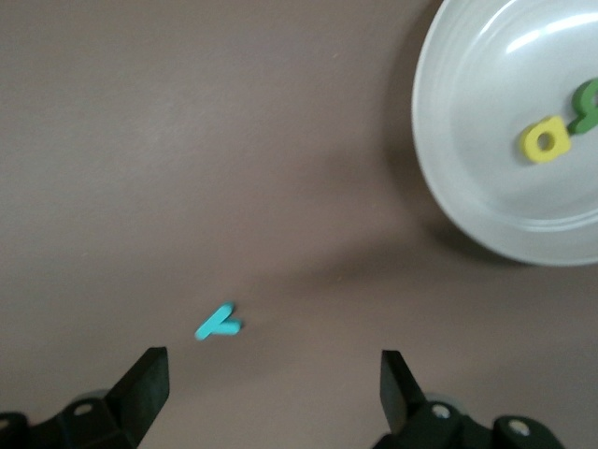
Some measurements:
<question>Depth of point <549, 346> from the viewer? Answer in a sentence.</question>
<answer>Judging by eye, point <549, 346> is 0.265 meters from the camera.</answer>
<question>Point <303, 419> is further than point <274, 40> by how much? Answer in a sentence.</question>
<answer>Measured from the camera, point <303, 419> sits behind point <274, 40> by 0.069 meters.</answer>
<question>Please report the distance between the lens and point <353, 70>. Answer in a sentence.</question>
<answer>Looking through the camera, point <353, 70> is about 0.225 meters away.</answer>
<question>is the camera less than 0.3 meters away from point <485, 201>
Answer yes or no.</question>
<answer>Yes</answer>
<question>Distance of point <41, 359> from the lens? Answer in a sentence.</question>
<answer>In camera coordinates, point <41, 359> has a depth of 0.287 meters.</answer>
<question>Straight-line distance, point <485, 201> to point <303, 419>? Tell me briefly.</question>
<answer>Straight-line distance, point <485, 201> to point <303, 419>: 0.217 meters.</answer>
